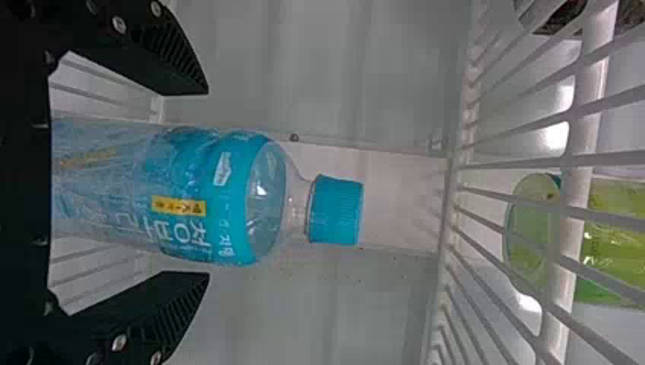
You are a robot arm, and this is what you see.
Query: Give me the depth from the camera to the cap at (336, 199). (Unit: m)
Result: 0.145 m.
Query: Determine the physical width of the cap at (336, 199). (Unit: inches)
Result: 0.9 in.
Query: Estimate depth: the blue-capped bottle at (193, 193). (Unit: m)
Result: 0.130 m.
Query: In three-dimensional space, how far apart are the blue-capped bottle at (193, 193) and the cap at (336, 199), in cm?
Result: 5.9 cm.
